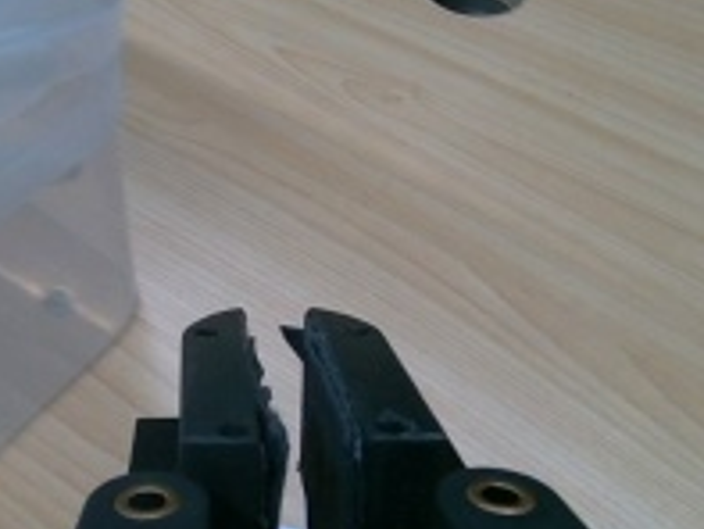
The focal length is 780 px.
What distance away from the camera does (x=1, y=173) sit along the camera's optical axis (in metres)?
0.17

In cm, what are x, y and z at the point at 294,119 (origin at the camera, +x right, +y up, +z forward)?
(-2.6, 6.2, 33.9)

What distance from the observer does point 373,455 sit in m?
0.08

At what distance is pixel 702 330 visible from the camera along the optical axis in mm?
291

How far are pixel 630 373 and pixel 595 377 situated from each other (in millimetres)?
12

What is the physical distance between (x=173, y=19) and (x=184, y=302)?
172 millimetres

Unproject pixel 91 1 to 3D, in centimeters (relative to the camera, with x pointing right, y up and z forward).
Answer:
(-6.1, 6.2, 17.8)

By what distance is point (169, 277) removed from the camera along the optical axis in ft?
0.92

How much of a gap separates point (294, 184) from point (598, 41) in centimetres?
17.1

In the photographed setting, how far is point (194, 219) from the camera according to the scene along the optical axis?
298 mm

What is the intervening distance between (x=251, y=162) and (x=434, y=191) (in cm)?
7.4

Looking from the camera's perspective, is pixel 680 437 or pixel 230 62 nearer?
pixel 680 437

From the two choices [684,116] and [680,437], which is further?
[684,116]

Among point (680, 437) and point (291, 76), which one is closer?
point (680, 437)

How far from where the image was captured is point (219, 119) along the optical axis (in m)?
0.34

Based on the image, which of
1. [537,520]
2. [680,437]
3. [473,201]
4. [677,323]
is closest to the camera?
[537,520]

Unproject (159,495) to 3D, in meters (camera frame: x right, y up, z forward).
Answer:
(-0.018, -0.021, 0.069)

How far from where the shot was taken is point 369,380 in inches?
3.47

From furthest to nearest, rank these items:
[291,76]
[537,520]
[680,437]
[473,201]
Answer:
[291,76] → [473,201] → [680,437] → [537,520]

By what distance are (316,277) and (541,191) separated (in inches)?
3.95

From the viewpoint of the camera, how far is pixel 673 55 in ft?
1.28

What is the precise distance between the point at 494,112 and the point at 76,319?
0.21 meters

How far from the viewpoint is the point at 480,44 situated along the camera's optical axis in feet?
1.26
